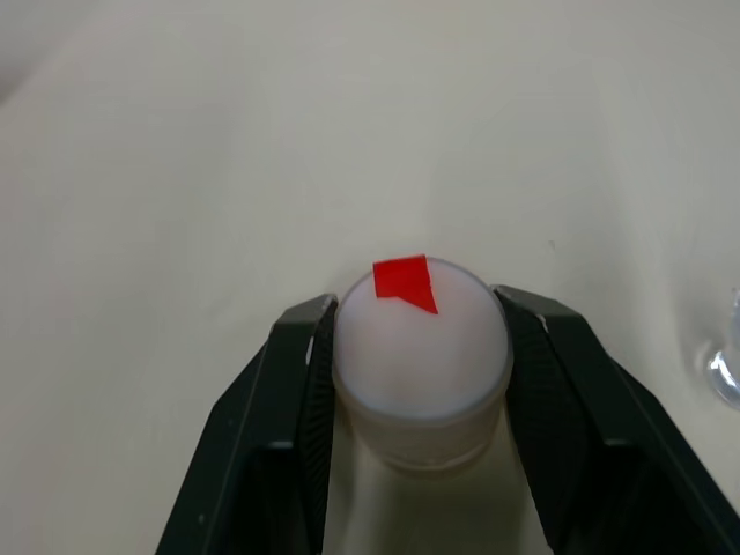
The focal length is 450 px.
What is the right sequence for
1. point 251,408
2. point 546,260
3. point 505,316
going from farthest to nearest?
point 546,260 > point 505,316 > point 251,408

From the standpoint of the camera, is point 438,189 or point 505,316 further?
point 438,189

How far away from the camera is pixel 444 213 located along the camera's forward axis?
0.129 meters

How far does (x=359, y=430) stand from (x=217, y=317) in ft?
0.154

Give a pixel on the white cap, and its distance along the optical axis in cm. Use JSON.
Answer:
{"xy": [422, 347], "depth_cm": 8.0}

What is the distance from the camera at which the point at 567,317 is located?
75mm

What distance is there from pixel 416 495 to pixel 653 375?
2.32 inches

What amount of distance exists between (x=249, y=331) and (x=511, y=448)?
0.064m

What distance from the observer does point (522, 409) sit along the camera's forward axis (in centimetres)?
8.0

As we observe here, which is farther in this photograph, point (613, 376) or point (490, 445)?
point (490, 445)

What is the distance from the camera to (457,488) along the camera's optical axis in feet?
0.291

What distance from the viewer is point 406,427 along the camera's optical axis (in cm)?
7.4

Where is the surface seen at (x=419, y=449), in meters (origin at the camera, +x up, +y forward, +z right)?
(-0.031, 0.079, 0.008)

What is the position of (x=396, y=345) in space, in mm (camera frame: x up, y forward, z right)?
(-13, 80, 4)

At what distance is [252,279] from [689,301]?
11.0cm

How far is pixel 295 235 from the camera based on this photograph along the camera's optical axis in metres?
0.126

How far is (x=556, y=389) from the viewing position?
66 mm

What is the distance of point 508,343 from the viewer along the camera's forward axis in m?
0.083
